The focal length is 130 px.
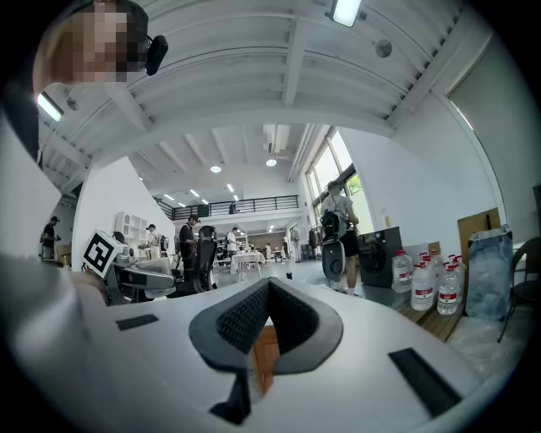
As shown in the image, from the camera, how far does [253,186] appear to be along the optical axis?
7.346 meters

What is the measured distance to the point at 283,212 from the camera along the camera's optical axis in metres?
7.136

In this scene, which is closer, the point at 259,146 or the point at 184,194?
the point at 259,146

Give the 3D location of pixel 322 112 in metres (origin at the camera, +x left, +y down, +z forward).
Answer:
(-0.689, -1.323, 1.281)

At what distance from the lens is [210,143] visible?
5655mm

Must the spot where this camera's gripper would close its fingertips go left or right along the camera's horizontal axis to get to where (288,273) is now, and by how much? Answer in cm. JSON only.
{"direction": "right", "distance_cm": 16.6}

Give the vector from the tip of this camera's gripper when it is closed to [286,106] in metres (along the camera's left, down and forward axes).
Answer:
(-0.224, -1.379, 1.155)

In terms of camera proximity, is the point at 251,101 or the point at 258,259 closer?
the point at 251,101

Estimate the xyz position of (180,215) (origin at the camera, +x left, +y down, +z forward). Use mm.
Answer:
(5329, -46, 6840)

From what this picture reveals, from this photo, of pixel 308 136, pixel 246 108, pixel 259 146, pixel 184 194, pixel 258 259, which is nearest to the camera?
pixel 246 108

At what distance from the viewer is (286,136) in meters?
4.932

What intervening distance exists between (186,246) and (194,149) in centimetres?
552.0

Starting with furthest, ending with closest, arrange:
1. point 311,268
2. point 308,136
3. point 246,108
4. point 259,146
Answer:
point 259,146
point 308,136
point 311,268
point 246,108

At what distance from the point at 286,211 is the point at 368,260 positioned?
5605mm

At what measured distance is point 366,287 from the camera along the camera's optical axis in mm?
1583

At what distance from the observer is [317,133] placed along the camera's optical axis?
413.0 centimetres

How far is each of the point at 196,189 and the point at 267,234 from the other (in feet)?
16.434

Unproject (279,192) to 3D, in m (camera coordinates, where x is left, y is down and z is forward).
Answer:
(-0.649, -1.389, 7.388)

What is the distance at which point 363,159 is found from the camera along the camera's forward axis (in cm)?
239.2

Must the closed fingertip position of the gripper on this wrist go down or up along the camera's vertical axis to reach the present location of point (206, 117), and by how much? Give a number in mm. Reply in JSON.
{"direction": "up", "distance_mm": 1226}

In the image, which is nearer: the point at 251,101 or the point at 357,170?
the point at 251,101

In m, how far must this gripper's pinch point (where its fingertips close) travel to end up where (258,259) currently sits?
2.511

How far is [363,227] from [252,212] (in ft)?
17.654

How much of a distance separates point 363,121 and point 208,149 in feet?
22.476

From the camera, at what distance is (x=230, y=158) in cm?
681.6

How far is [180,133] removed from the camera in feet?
4.245

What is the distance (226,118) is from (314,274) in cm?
374.1
